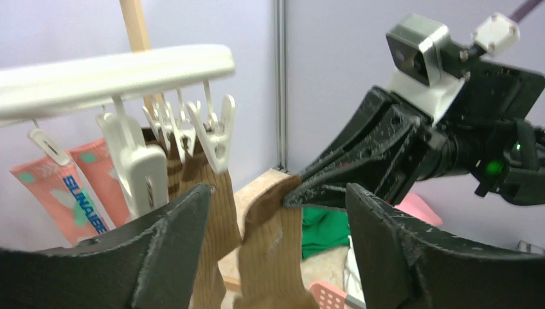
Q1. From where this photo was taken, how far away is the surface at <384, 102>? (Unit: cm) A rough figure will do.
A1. 22 cm

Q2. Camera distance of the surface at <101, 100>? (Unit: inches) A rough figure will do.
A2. 4 in

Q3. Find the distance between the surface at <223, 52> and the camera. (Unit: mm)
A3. 130 mm

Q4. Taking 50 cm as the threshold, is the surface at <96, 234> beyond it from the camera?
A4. No

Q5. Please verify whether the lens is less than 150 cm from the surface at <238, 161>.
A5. Yes

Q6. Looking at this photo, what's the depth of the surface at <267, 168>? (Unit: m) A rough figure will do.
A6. 1.03 m

